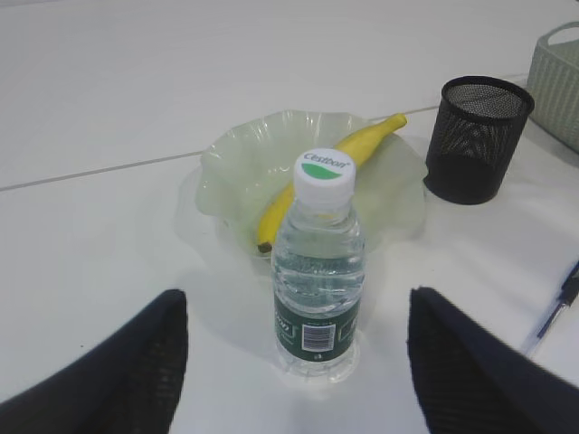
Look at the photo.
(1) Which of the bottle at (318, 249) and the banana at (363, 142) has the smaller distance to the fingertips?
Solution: The bottle
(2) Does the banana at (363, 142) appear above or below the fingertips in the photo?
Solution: Above
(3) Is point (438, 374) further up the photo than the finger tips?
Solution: No
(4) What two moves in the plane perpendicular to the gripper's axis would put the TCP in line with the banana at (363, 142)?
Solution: 6.9 cm right and 3.2 cm down
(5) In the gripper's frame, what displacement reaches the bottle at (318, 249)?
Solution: 1.3 cm right, 4.0 cm down and 11.9 cm forward
